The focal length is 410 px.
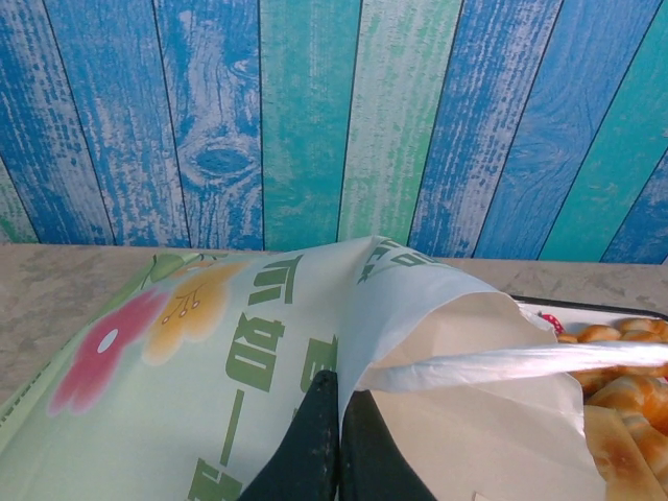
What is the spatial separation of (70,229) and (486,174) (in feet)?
1.70

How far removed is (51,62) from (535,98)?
49.4 cm

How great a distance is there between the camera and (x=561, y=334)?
42.4cm

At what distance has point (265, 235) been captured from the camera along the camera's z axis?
528 millimetres

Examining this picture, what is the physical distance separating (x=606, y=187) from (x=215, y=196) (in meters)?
0.48

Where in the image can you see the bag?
(418,303)

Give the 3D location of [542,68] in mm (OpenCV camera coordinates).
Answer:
(213, -188, 416)

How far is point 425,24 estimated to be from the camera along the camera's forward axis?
388 millimetres

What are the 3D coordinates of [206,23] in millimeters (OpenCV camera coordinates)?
(-122, -214, 379)

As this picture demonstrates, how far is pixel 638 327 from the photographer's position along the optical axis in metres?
0.43

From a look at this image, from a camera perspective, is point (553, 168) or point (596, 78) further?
point (553, 168)

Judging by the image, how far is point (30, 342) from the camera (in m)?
0.39

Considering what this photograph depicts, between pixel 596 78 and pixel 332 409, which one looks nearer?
pixel 332 409

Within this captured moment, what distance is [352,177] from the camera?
0.48 m

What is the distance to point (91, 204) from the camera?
48.7 cm

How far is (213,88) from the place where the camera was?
0.42 metres

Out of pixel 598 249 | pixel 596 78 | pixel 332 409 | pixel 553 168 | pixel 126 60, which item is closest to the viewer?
pixel 332 409

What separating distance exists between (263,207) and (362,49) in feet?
0.70
